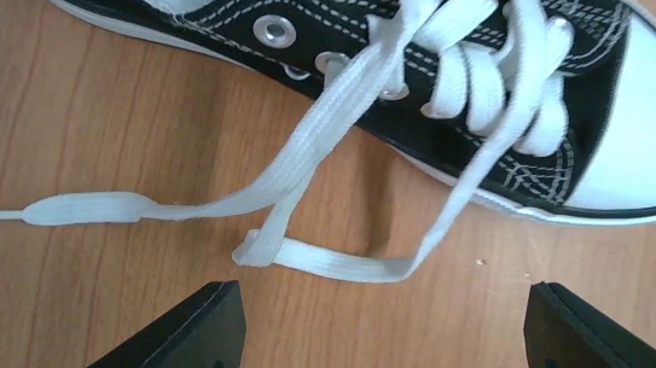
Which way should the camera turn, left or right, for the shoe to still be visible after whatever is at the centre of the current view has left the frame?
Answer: Right
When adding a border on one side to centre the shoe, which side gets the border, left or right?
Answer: Right
